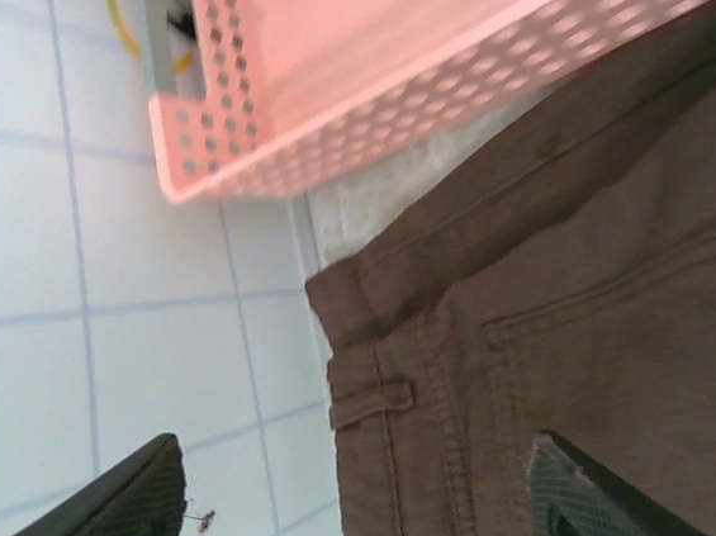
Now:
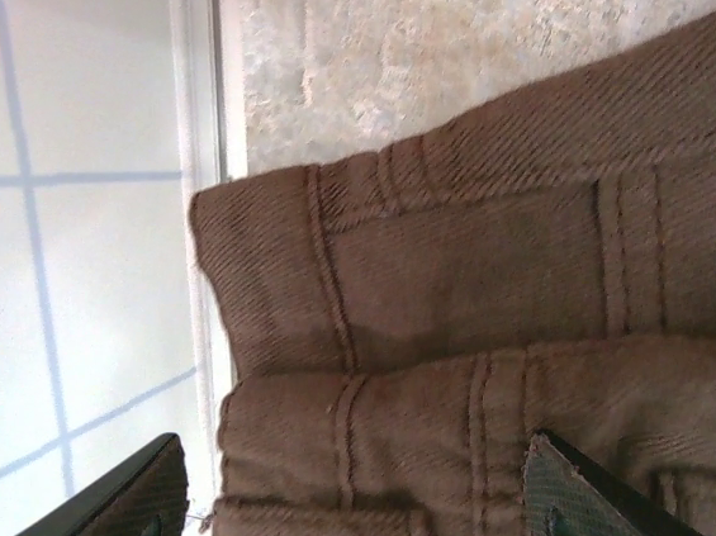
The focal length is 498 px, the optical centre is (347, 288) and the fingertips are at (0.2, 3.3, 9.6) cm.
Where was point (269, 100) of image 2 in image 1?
[331, 239]
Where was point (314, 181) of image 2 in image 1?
[350, 262]
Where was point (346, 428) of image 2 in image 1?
[373, 352]
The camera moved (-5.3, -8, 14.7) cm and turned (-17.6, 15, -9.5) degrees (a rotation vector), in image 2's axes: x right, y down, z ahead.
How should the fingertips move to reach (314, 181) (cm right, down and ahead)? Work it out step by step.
In image 1: (350, 262)
Lens distortion: small
Without the rotation = (350, 262) rotated by (17.6, -15, 9.5) degrees = (230, 86)
Disparity in y = 86 - 181 = -95 px
Pixels from centre = 86 - 288 = -202 px
Depth = (focal length * move down - pixels from centre * move ahead) / disparity = (498 * (-8) - (-202) * 14.7) / (-95) = (-3984 - (-2969.4)) / (-95) = -1014.6 / (-95) = 10.7 cm
Right of the camera = (x - centre x) * depth / focal length = (314 - 347) * 10.7 / 498 = -0.7 cm
Down from the camera = (y - centre y) * depth / focal length = (181 - 288) * 10.7 / 498 = -2.3 cm
From the fingertips = (right, down, depth) - fingertips = (-0.7, -2.3, 10.7) - (0.2, 3.3, 9.6) = (-0.9, -5.6, 1.1) cm
Between the fingers? no
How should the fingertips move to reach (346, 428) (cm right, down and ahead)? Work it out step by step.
In image 1: (373, 352)
Lens distortion: small
Without the rotation = (373, 352) rotated by (17.6, -15, 9.5) degrees = (242, 190)
Disparity in y = 190 - 428 = -238 px
Pixels from centre = 190 - 288 = -98 px
Depth = (focal length * move down - pixels from centre * move ahead) / disparity = (498 * (-8) - (-98) * 14.7) / (-238) = (-3984 - (-1440.6)) / (-238) = -2543.4 / (-238) = 10.7 cm
Right of the camera = (x - centre x) * depth / focal length = (346 - 347) * 10.7 / 498 = 0.0 cm
Down from the camera = (y - centre y) * depth / focal length = (428 - 288) * 10.7 / 498 = 3.0 cm
From the fingertips = (right, down, depth) - fingertips = (0.0, 3.0, 10.7) - (0.2, 3.3, 9.6) = (-0.2, -0.3, 1.1) cm
Between the fingers? maybe
